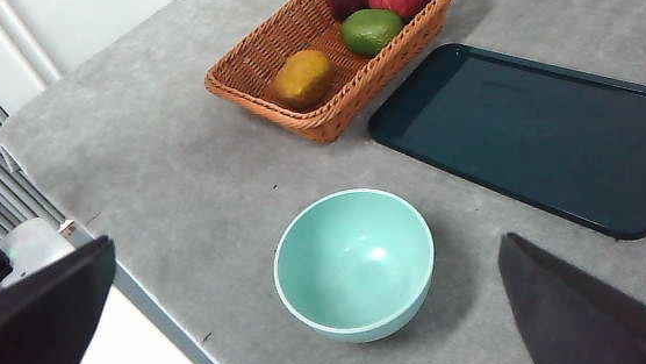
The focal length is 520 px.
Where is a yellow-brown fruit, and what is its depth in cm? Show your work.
Position in the image: (303, 79)
Edges: (284, 66), (323, 96)
Span in the image = √((323 − 284)² + (96 − 66)²) = 49 px
Physical span ≈ 5.4 cm
Depth = focal length × physical span / span in the image = 520 × 5.4 / 49 = 57.3 cm
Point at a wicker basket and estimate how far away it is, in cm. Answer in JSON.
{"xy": [263, 72], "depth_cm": 64.8}
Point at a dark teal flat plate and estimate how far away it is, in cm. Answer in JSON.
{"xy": [529, 134], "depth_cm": 48.4}
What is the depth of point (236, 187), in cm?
54.9
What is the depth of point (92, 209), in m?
0.59
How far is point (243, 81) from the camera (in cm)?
63.3
